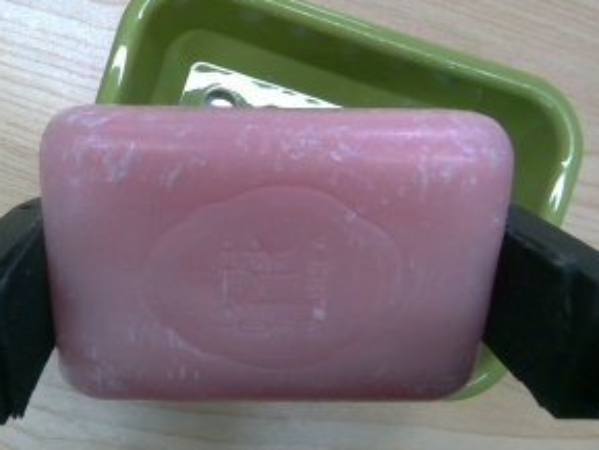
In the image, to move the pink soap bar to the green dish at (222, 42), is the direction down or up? up
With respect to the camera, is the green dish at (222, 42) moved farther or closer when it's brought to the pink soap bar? closer
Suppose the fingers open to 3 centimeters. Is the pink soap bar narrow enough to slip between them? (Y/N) N
